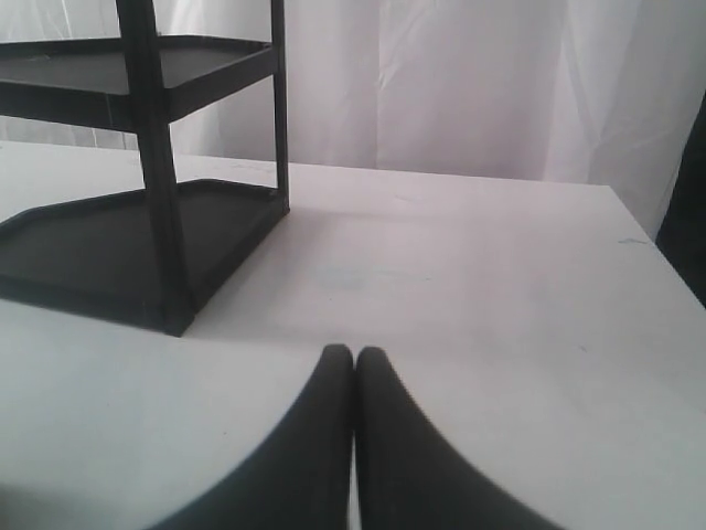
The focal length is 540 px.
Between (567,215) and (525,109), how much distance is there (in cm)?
21.9

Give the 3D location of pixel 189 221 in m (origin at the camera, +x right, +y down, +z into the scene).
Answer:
(-0.170, -0.022, 0.571)

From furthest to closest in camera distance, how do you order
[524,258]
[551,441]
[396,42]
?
1. [396,42]
2. [524,258]
3. [551,441]

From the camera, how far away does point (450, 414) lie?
35.9 centimetres

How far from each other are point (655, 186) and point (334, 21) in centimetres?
52.2

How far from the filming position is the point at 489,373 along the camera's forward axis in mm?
395

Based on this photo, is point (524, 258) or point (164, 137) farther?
point (524, 258)

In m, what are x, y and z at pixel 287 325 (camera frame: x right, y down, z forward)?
(-0.052, 0.067, 0.439)

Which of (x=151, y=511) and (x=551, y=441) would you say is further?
(x=551, y=441)

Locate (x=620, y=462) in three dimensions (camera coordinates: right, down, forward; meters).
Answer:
(0.161, 0.132, 0.329)

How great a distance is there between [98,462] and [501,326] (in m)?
0.30

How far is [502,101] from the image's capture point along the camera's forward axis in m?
0.79

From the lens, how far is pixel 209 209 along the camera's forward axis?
0.60 meters

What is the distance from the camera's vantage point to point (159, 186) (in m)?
0.37

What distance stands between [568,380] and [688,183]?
556mm

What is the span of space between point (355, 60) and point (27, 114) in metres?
0.50

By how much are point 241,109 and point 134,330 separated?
48.7 centimetres

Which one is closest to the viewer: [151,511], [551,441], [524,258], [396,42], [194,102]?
[151,511]

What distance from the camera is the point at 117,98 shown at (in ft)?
1.11

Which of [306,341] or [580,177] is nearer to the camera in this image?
[306,341]

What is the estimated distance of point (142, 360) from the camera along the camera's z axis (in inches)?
15.72

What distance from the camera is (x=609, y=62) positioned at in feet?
2.39

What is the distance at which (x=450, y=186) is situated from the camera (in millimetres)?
709
